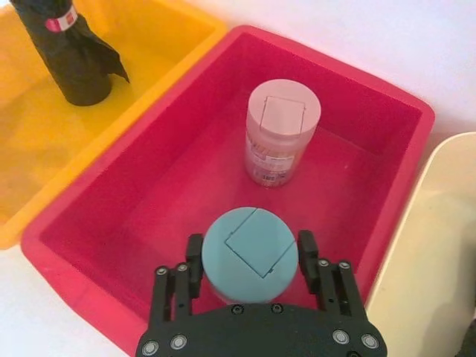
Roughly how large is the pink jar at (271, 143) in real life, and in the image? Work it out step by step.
Physical size ≈ 8.7 cm
Opposite edges: (258, 182), (294, 81)
Apparent size = √((294 − 258)² + (182 − 81)²) = 107 px
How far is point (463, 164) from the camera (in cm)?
22.0
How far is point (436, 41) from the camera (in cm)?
19.1
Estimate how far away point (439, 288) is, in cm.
22.3
